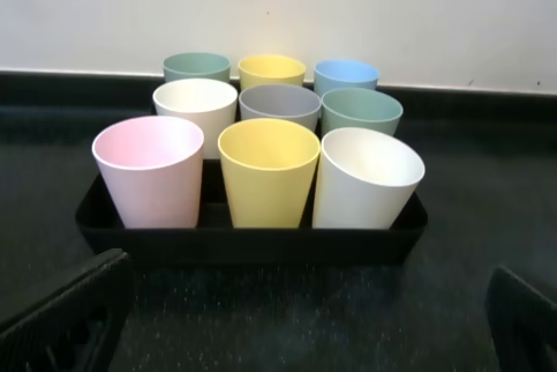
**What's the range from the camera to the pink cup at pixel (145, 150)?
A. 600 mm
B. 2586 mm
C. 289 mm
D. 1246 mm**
C. 289 mm

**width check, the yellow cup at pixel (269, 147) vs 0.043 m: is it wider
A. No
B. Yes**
B. Yes

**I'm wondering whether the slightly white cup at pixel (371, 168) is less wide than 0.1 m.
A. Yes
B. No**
A. Yes

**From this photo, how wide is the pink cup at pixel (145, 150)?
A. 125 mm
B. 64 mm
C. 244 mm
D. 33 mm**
B. 64 mm

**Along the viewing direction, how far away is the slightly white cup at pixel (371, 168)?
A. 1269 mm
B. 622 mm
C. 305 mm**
C. 305 mm

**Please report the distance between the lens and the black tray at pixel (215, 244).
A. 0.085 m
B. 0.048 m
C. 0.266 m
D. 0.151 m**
C. 0.266 m

